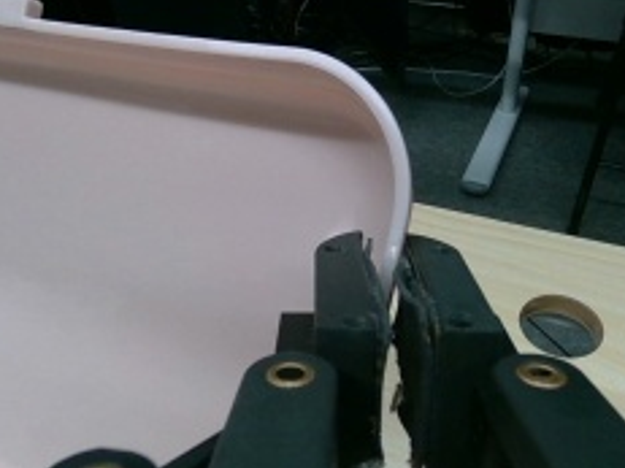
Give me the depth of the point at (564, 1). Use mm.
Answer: 1412 mm
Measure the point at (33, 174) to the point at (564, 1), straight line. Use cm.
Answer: 151.4 cm
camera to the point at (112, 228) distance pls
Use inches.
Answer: 6.8 in
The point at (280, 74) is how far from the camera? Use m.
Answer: 0.133 m
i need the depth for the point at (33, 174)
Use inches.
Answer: 7.2 in
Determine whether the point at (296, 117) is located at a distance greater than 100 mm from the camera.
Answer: yes
